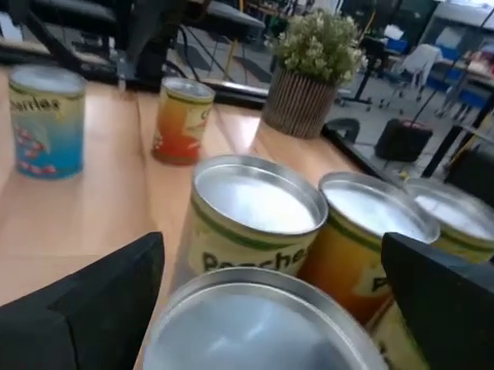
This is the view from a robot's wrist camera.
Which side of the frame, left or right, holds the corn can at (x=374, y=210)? Right
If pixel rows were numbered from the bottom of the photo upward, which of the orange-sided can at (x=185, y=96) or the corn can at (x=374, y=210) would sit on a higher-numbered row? The orange-sided can
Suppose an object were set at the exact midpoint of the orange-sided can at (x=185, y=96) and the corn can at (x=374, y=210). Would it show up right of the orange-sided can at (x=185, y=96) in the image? Yes
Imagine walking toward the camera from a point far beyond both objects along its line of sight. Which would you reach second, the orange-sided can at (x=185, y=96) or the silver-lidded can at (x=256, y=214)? The silver-lidded can
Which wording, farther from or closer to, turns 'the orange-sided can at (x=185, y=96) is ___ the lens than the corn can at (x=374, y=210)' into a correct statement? Farther from
